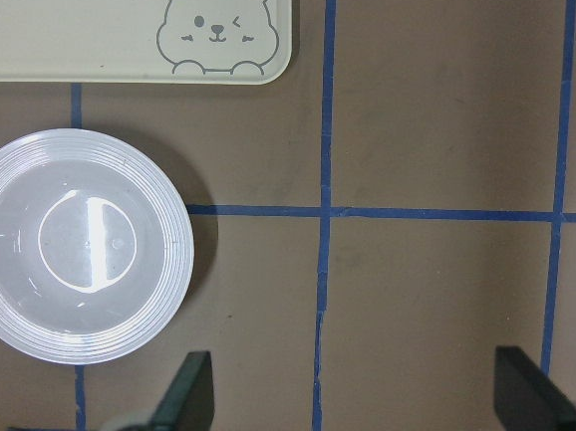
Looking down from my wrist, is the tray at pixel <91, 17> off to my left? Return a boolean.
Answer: true
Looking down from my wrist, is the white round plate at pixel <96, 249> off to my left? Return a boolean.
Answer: true
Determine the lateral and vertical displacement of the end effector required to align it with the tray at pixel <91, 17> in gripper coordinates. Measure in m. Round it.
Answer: left by 0.23 metres; up by 0.19 metres
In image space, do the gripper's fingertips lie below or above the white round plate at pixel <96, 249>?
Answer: below
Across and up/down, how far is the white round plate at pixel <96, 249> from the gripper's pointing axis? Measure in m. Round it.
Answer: left by 0.23 metres; down by 0.03 metres
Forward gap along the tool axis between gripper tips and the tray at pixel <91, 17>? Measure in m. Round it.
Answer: 0.30 metres
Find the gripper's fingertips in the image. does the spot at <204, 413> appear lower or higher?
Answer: lower
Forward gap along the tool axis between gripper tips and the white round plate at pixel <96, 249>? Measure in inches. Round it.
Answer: 12 inches
